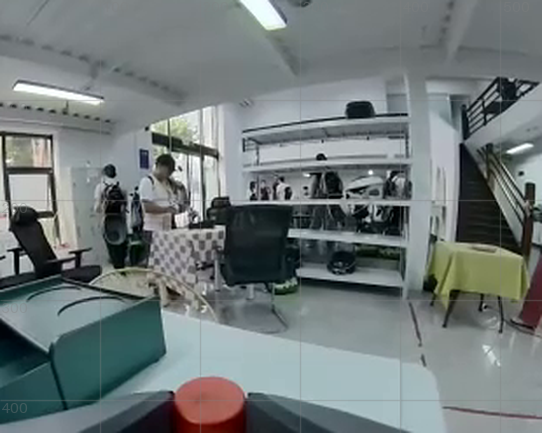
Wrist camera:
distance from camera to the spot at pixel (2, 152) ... 2.99 meters
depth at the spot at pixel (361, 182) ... 2.94 meters
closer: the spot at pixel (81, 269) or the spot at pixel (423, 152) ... The spot at pixel (81, 269)
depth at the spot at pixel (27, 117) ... 3.21 meters
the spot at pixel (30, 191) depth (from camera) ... 3.43 meters
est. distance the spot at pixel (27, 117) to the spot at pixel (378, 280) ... 5.69 meters
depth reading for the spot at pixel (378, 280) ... 2.94 meters
